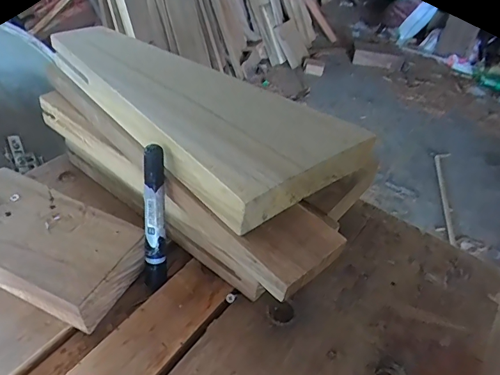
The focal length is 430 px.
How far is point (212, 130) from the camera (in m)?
0.400
